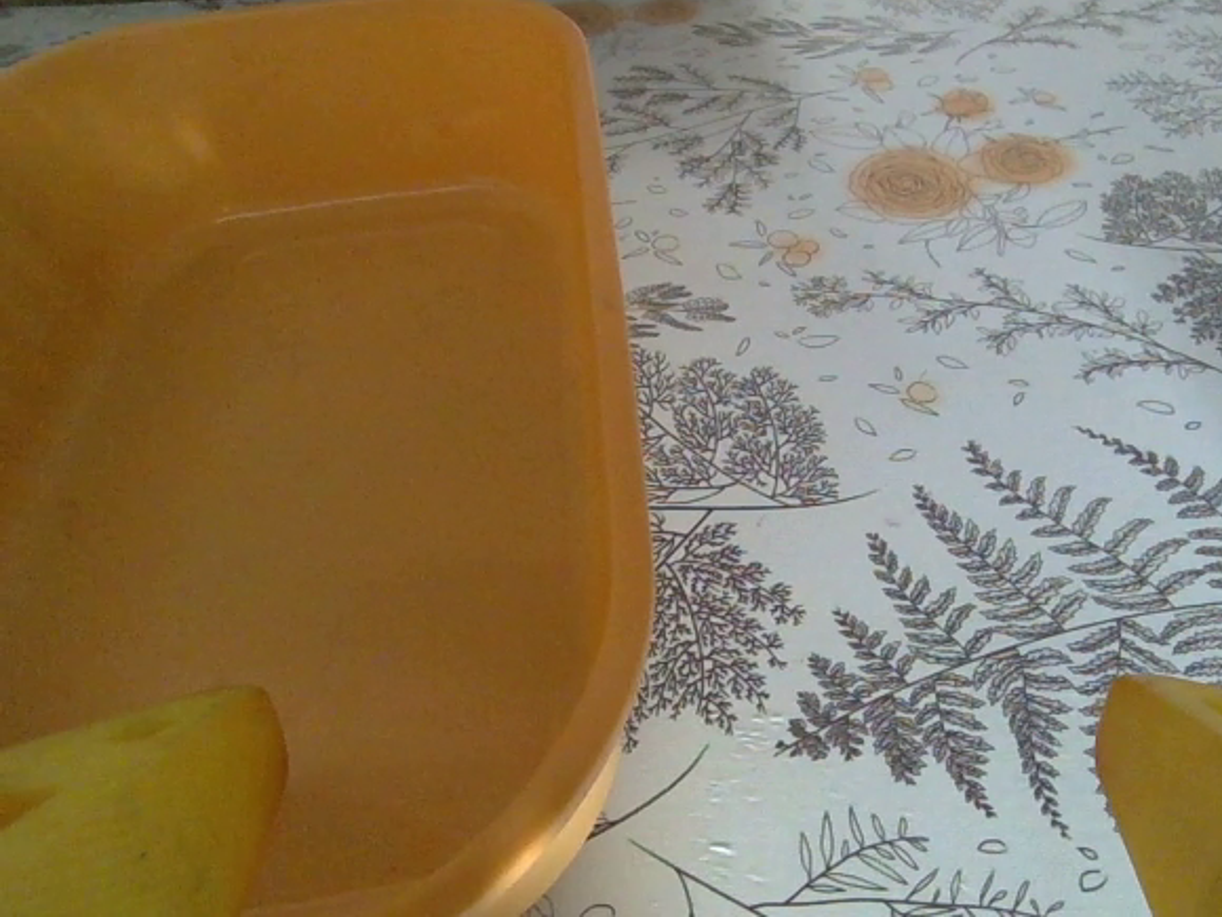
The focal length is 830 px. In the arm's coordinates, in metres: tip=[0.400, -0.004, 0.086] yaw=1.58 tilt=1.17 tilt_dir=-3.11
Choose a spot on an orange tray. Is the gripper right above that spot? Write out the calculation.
Orange tray: at (321, 454)
Spot straight below the gripper: (709, 876)
Gap right in the picture ≈ -0.094 m
Gap up in the picture ≈ 0.095 m
Picture right, in the arm's axes = (cos(yaw), sin(yaw)) = (cos(1.58), sin(1.58)) = (-0.009, 1.000)
Picture up, in the arm's axes = (-sin(yaw), cos(yaw)) = (-1.000, -0.009)
Move = gap right · picture right + gap up · picture up = -0.094 · (-0.009, 1.000) + 0.095 · (-1.000, -0.009) = (-0.094, -0.095) m
Goal = tip + move = (0.400, -0.004) + (-0.094, -0.095) = (0.306, -0.099) m
Distance to move = √((-0.094)² + (-0.095)²) = 0.134 m
Lined up (within 0.02 m)? 0.134 ≥ 0.02, so no
